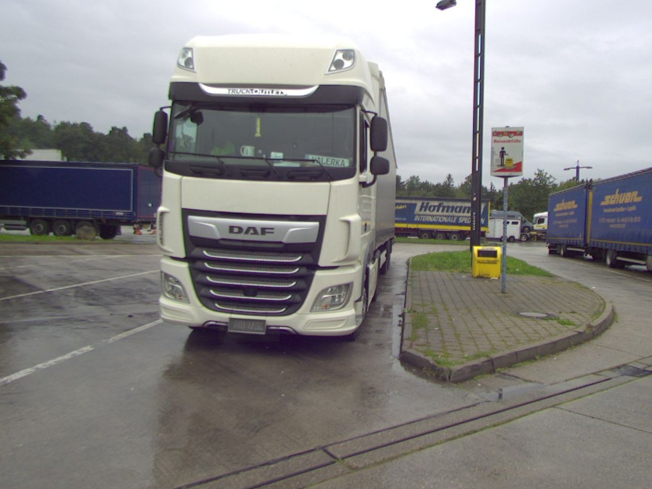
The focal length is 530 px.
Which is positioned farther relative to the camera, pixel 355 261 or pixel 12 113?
pixel 12 113

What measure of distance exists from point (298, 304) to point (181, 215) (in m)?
1.73

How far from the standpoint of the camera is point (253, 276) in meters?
6.29

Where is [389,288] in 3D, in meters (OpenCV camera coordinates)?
(1.51, 1.02, 12.70)

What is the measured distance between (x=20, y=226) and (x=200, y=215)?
2696cm

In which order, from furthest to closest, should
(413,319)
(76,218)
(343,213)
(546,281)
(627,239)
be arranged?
(76,218) → (627,239) → (546,281) → (413,319) → (343,213)

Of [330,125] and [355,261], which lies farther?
[330,125]

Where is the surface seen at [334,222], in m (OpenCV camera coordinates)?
(0.09, -0.24, 6.07)

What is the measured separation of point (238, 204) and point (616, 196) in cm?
2241

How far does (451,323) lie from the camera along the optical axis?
25.3 feet

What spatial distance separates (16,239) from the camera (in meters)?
23.3

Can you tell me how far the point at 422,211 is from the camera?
47.6m

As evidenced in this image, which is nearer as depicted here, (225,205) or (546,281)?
(225,205)

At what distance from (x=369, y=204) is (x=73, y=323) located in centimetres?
447

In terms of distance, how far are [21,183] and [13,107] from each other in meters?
3.79

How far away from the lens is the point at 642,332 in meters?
8.19

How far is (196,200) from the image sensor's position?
6.29m

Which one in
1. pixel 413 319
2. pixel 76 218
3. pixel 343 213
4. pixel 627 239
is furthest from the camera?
pixel 76 218

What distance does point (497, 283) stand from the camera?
1252cm

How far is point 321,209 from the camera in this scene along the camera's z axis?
6.08 meters

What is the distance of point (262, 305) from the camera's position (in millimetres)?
6333

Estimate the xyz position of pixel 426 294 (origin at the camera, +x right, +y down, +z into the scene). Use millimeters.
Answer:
(2041, 989, 10767)

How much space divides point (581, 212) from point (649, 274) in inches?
382
